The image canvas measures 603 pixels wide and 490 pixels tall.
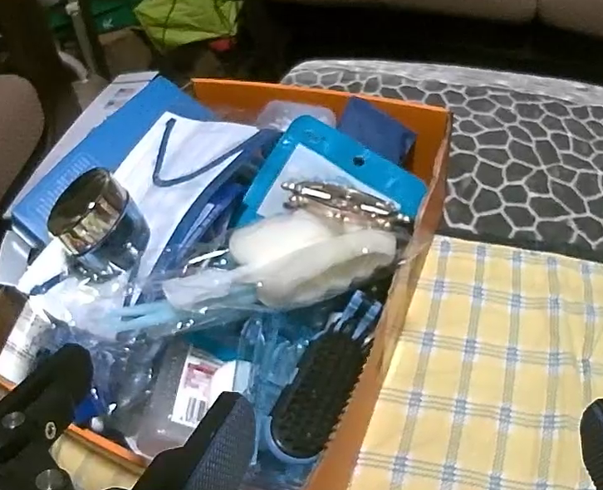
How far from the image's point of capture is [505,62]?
100.1 cm

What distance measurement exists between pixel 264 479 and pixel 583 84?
0.564 meters

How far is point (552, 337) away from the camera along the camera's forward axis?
0.319 meters

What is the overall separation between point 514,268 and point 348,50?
89.6cm

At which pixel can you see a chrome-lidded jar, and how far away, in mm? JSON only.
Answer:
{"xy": [99, 222], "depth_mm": 253}

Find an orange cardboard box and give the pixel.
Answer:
(429, 212)

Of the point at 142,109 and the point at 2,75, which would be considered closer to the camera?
the point at 142,109

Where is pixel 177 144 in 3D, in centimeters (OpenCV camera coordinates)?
(-8.7, -6.8, 34.2)

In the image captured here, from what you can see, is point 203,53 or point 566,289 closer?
point 566,289

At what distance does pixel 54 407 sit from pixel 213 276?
4.70 inches

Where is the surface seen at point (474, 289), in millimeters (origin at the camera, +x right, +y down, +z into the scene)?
(126, 33, 359)

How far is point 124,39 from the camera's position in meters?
1.411

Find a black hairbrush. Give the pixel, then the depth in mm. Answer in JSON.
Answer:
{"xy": [319, 392], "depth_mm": 221}

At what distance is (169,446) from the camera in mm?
238

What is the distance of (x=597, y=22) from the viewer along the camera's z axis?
2.701ft

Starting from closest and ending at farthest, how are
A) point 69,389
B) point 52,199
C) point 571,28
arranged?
1. point 69,389
2. point 52,199
3. point 571,28

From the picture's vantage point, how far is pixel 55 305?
10.65 inches

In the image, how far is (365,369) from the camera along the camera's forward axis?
0.781 feet

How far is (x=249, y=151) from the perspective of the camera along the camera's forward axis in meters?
0.314

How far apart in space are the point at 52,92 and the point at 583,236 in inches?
33.57
